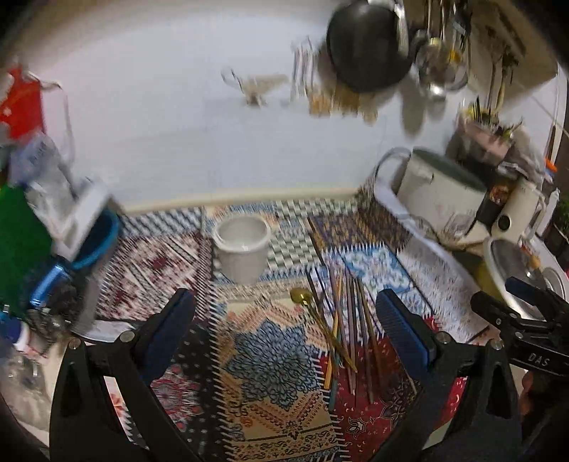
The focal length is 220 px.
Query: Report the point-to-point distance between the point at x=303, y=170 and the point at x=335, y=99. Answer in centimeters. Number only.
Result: 19.1
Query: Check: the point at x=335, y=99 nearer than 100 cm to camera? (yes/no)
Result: Yes
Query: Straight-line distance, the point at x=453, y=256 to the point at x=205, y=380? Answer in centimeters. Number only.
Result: 60.3
